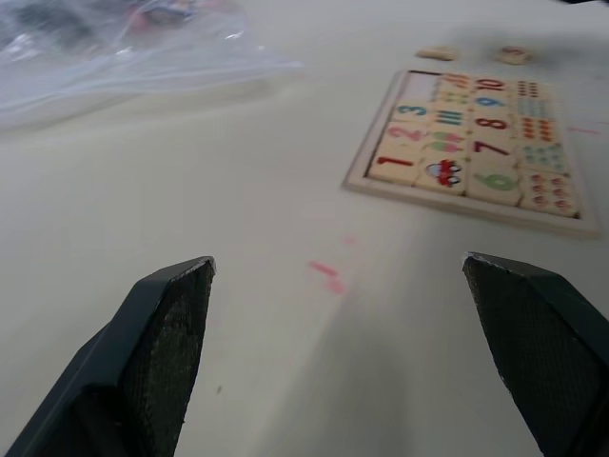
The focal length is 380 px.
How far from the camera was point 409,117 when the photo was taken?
270 mm

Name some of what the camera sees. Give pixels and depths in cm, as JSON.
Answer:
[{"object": "board", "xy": [475, 143], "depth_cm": 24.3}]

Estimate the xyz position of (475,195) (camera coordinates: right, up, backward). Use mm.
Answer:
(94, 18, -205)

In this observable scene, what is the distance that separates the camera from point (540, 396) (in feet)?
0.234

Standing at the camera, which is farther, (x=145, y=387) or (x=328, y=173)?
(x=328, y=173)

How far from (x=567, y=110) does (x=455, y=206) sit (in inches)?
6.83

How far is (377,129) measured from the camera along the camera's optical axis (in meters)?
0.261

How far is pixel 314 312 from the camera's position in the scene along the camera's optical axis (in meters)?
0.153

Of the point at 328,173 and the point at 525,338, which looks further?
the point at 328,173

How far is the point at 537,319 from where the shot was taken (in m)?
0.072

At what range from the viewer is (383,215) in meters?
0.198

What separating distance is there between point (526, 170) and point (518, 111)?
8.2cm

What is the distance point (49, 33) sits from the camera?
0.376 m

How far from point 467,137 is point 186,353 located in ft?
0.762

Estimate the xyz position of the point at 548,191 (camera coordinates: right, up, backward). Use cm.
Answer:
(13.7, 2.0, -20.7)

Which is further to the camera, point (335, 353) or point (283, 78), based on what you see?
point (283, 78)

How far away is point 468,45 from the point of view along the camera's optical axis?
406mm
